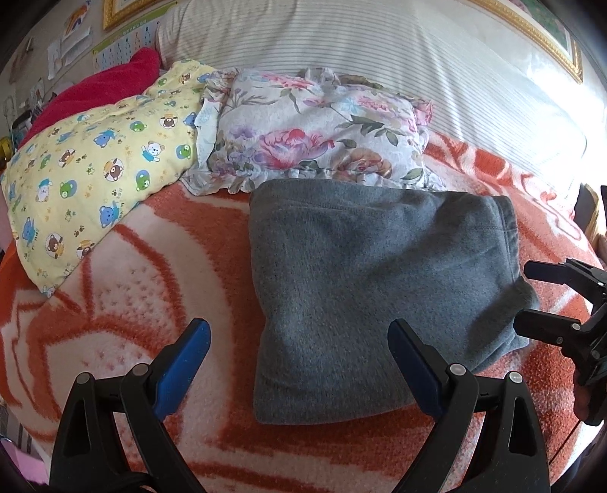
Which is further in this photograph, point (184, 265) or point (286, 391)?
point (184, 265)

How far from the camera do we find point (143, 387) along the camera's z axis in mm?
55

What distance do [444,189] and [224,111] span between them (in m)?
0.41

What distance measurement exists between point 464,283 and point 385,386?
132 millimetres

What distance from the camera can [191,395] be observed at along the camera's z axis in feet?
0.51

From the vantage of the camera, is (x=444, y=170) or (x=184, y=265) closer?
(x=184, y=265)

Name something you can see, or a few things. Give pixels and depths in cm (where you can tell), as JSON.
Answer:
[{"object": "yellow cartoon-print pillow", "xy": [98, 163]}, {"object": "red blanket", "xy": [90, 91]}, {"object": "floral pillow", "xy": [314, 132], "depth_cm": 32.8}, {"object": "grey fleece pants", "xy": [372, 272], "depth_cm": 19.8}, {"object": "striped headboard cushion", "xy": [380, 48]}]

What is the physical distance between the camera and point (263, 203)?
232 millimetres

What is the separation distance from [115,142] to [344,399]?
0.39m

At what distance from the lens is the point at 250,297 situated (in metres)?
0.23

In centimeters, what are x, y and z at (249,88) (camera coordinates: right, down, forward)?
(-8.6, -28.8, 32.6)

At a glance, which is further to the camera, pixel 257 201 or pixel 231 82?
pixel 231 82

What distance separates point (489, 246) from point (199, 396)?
32.0cm

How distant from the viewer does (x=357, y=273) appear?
7.69 inches

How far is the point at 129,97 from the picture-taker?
317 mm

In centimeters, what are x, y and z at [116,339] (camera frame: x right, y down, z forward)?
(-19.1, 9.0, 17.5)

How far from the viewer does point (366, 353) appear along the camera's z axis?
0.15m

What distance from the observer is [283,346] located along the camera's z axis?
5.53 inches
